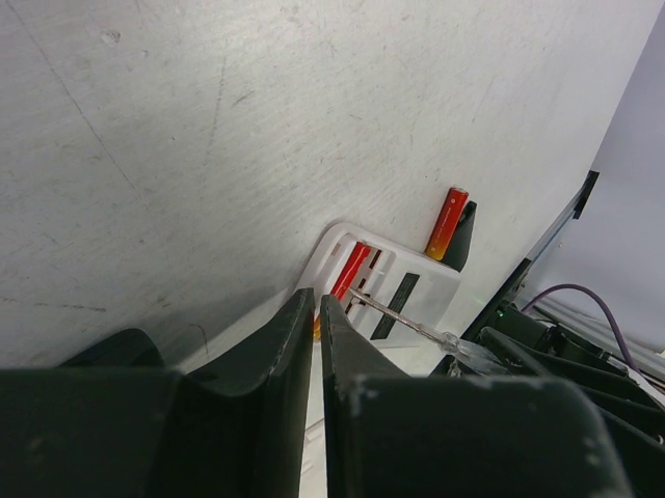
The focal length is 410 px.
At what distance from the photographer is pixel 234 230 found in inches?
4.79

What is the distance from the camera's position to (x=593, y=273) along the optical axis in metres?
0.717

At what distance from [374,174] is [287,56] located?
0.068 metres

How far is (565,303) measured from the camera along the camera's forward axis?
0.765 meters

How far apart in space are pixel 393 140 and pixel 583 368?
15.0 cm

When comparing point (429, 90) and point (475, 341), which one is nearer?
point (429, 90)

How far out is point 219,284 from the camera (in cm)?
12.8

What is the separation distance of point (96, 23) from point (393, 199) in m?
0.134

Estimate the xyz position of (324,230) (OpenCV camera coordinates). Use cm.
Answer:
(-0.2, -0.9, 15.7)

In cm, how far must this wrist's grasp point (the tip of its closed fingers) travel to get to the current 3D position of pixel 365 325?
4.5

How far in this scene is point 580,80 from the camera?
0.325m

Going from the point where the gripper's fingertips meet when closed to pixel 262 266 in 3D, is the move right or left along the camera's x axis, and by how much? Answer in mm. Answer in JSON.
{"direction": "left", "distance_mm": 18}

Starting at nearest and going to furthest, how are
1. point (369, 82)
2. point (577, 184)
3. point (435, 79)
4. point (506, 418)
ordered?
point (506, 418) → point (369, 82) → point (435, 79) → point (577, 184)

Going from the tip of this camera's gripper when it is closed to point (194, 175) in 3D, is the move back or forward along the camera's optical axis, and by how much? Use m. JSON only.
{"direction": "back", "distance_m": 0.047}

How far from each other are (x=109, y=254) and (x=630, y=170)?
0.691 metres

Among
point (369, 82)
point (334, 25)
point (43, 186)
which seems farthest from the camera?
point (369, 82)

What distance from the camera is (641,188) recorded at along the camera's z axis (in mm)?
582

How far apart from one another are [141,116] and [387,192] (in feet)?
0.369

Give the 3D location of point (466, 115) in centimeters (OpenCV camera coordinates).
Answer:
(6.7, -6.8, 20.1)

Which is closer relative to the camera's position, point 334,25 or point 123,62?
point 123,62

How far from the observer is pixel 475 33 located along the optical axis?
0.561 ft

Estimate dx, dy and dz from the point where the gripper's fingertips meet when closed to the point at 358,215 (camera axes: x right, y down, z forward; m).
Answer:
(0.017, -0.033, 0.020)

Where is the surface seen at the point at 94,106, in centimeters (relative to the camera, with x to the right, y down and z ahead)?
(-4.6, -2.9, 7.8)

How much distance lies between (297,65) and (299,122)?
0.016 meters

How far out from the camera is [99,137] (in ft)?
0.267

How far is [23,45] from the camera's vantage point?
0.218 feet

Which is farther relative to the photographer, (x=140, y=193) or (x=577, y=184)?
(x=577, y=184)
